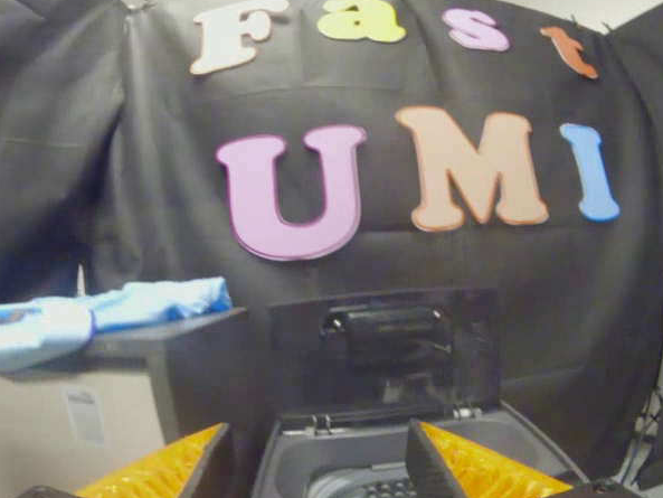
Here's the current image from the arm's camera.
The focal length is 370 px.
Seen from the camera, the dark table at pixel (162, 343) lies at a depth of 0.218 m.
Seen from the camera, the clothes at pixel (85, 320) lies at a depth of 0.215 m.
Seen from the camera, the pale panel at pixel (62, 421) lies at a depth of 0.210 m.
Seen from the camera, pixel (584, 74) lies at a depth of 0.852 m.
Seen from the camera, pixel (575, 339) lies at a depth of 0.737 m.
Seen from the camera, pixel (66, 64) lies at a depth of 0.624 m.
